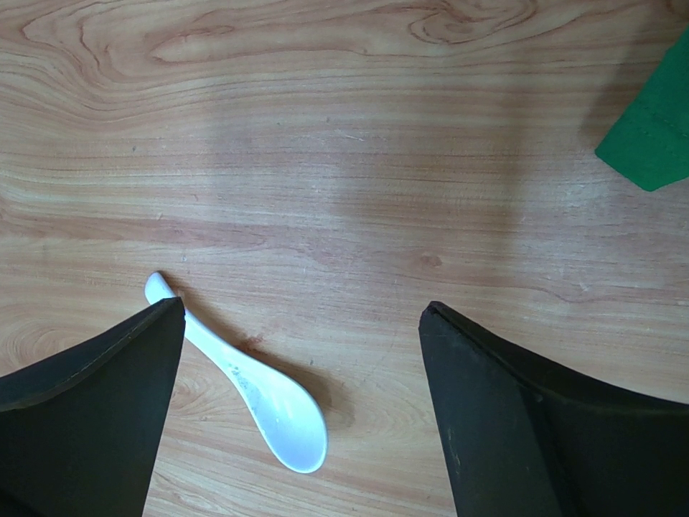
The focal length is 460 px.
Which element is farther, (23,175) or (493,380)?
(23,175)

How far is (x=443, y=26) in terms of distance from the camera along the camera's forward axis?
0.185 m

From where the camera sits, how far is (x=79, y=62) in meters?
0.230

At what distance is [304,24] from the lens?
19.8 cm

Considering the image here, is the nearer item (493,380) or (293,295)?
(493,380)

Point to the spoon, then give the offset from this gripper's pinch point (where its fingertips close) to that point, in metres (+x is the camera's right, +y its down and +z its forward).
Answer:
[252, 388], offset (-0.036, 0.056, 0.105)

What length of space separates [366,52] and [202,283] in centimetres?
14.6

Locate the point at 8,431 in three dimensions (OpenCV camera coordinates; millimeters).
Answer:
(-46, 24, 59)

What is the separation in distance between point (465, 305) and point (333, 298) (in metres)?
0.063

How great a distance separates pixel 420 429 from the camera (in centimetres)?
24.4

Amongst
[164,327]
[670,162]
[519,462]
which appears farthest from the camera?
[670,162]

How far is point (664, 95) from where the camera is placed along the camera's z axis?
6.18 inches

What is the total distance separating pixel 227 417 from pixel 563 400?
0.798 feet

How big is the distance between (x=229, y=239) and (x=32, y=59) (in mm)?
148

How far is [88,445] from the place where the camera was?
0.269ft

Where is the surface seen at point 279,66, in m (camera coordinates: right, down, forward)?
(-0.030, -0.086, 0.206)

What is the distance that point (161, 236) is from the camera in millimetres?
250

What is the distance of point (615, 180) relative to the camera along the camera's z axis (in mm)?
187
